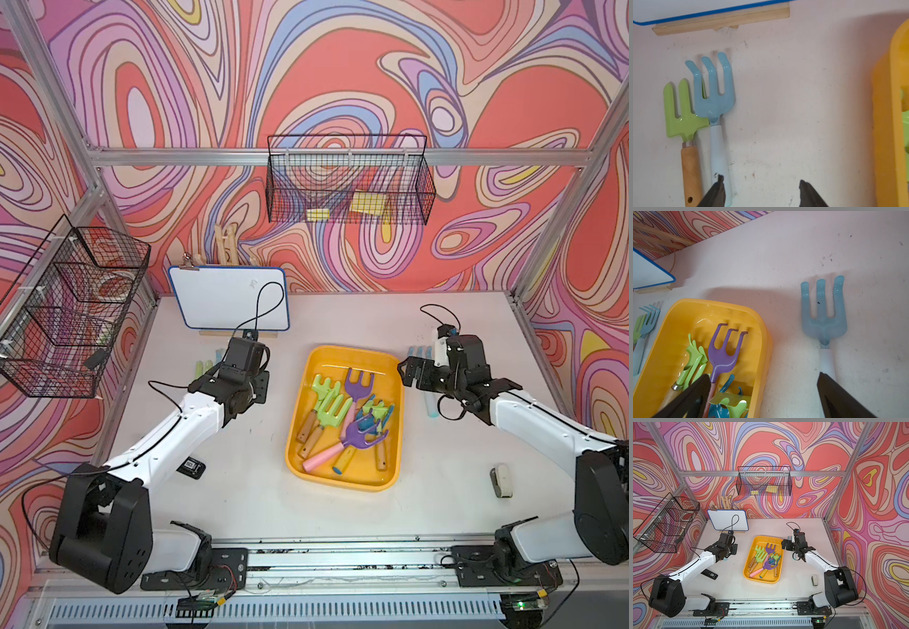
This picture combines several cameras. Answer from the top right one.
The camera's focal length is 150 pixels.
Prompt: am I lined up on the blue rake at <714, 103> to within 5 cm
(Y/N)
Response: N

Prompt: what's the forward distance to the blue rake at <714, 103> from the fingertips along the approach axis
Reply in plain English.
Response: 15.3 cm ahead.

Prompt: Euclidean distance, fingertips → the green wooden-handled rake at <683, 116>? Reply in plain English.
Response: Around 19.5 cm, I'd say.

